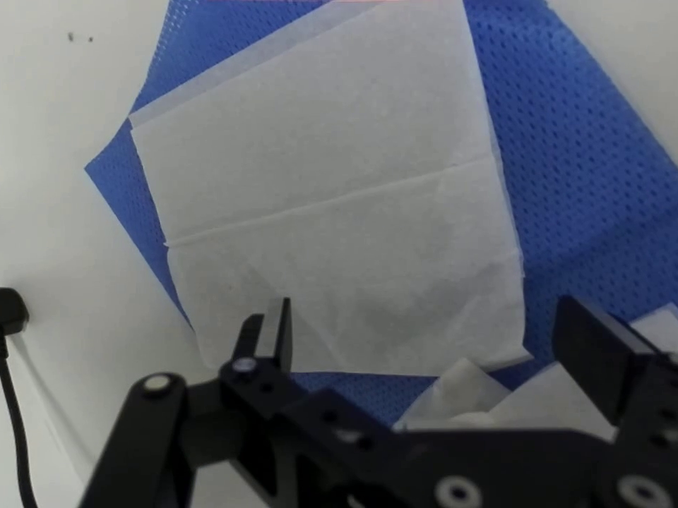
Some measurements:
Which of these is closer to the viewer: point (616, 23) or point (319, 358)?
Point (616, 23), it seems.
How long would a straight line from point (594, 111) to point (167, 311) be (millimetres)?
roughly 260 millimeters
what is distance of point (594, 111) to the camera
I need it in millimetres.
Estimated at 161 millimeters.
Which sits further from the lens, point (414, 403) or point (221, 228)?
I think point (221, 228).
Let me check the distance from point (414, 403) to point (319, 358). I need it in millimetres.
55 millimeters or so.
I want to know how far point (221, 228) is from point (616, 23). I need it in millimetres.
~191 millimeters
